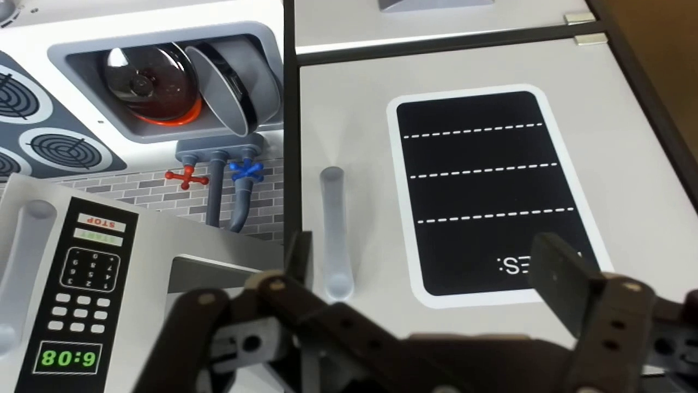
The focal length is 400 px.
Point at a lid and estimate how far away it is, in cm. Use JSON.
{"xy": [149, 71], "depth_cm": 48.6}
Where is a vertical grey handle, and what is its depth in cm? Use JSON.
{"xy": [37, 212], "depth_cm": 25.6}
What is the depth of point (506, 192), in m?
0.295
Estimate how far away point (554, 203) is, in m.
0.288
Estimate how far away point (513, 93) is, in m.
0.334
